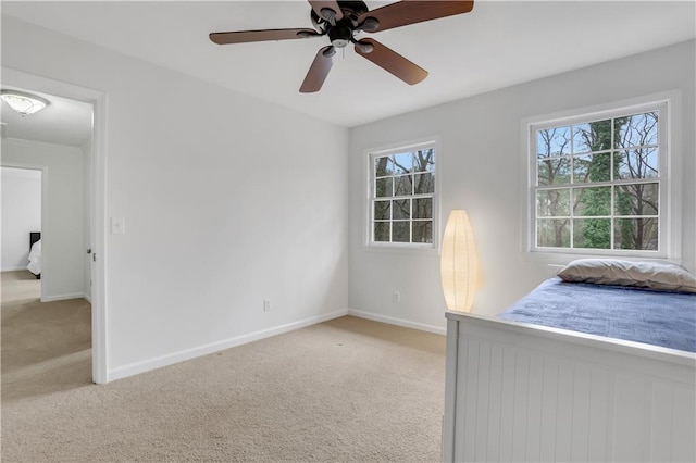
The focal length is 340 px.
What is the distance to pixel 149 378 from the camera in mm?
2564

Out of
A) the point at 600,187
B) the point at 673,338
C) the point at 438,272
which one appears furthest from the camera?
the point at 438,272

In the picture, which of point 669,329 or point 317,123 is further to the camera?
point 317,123

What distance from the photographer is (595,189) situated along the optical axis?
9.36ft

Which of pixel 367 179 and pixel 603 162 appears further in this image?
pixel 367 179

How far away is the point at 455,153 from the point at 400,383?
7.57ft

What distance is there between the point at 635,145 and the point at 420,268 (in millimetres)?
2153

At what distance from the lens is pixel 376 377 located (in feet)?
8.55

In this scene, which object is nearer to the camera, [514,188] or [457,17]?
[457,17]

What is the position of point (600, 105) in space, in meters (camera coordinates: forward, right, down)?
(2.75, 2.04, -1.01)

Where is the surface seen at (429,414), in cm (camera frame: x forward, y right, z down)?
(208, 50, 112)

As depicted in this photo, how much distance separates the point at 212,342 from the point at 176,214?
3.96ft

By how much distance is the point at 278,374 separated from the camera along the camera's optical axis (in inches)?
104

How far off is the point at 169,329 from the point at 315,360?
1258 millimetres

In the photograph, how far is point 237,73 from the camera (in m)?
2.91

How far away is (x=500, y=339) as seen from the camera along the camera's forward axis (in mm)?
1190

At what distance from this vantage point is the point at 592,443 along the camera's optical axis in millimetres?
1021

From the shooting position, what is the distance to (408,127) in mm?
3926

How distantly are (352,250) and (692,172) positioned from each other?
321 centimetres

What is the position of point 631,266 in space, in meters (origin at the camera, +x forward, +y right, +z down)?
(2.25, 1.87, 0.23)

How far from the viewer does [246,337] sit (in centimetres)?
337

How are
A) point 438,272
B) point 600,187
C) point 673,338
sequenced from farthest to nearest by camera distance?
point 438,272, point 600,187, point 673,338

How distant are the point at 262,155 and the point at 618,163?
3180 millimetres
